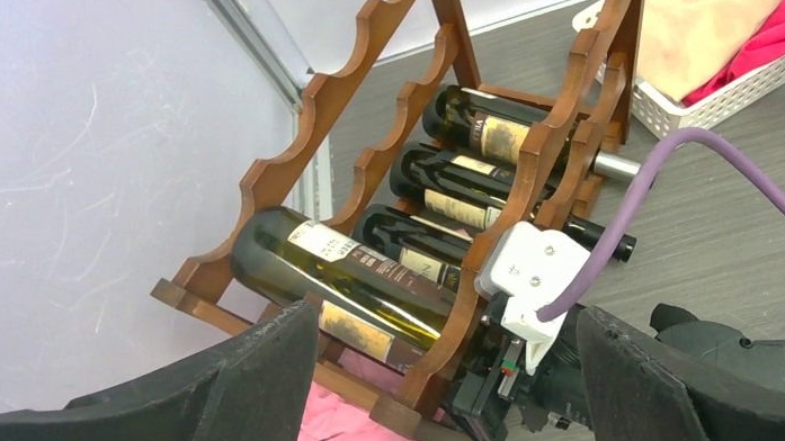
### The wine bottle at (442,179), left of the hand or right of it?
left

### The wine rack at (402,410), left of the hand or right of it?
left

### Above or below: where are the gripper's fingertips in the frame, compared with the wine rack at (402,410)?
above

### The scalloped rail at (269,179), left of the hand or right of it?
left

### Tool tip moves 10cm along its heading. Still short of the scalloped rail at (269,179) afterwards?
yes

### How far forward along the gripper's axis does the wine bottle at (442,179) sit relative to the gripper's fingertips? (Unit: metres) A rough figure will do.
approximately 0.35m

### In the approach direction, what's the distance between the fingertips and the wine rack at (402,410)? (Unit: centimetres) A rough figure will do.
approximately 3cm

